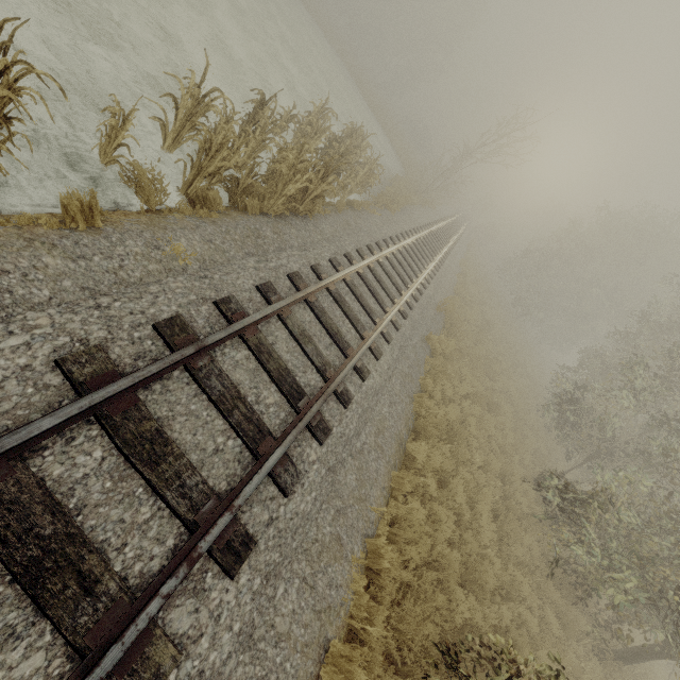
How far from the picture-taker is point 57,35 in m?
6.28

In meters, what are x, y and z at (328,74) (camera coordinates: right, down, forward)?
(-0.88, -20.87, 26.77)

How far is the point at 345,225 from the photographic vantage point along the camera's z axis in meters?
10.6

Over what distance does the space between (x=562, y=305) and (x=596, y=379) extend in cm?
1651

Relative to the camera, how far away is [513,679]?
4.38 metres

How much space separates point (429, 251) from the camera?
17.7 m

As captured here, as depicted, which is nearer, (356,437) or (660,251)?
(356,437)

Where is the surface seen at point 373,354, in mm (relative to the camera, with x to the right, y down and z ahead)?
(727, 311, 7383)

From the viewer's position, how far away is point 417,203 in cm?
2442

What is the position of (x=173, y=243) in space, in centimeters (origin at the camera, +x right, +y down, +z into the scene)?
(-230, -133, 471)

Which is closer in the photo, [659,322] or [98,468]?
[98,468]

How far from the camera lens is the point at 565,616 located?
340 inches

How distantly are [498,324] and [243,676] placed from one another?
1024 inches

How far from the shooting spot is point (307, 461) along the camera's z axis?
4.52 meters

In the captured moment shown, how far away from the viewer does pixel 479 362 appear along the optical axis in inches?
571

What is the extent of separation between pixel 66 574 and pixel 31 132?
19.2 ft

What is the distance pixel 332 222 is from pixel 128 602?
9198 mm

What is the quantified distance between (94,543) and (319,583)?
98.0 inches

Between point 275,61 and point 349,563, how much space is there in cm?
2101

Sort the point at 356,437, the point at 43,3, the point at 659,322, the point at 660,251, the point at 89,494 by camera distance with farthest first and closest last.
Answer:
the point at 660,251 > the point at 659,322 > the point at 43,3 > the point at 356,437 > the point at 89,494

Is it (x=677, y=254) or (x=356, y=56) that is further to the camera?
(x=356, y=56)

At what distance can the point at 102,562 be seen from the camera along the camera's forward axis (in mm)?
2494

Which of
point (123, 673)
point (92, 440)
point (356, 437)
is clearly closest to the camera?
point (123, 673)
